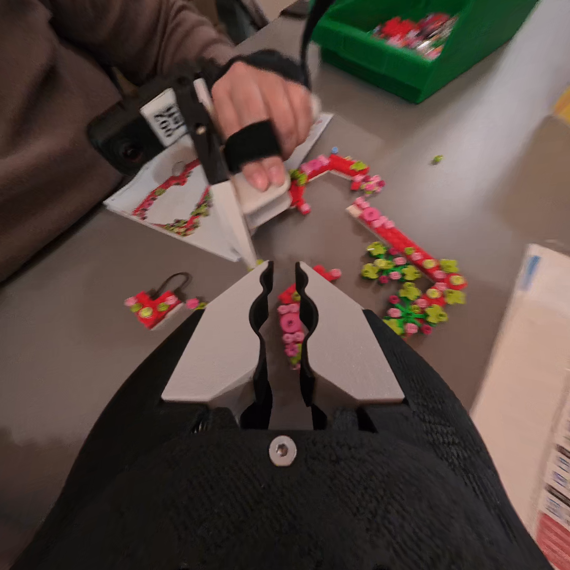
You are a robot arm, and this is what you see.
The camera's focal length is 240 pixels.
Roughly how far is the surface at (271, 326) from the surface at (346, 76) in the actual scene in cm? Looks like 39.8 centimetres.
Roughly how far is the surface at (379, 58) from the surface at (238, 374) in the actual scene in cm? Looks like 41.3 centimetres.
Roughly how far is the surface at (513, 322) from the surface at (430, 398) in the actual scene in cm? Looks like 19.5 centimetres.
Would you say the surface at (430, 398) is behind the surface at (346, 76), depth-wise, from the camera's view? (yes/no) no
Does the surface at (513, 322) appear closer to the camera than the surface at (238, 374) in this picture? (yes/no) no
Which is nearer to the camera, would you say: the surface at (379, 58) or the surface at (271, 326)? That's the surface at (271, 326).
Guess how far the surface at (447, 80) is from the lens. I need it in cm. Maybe 32.4 centimetres.
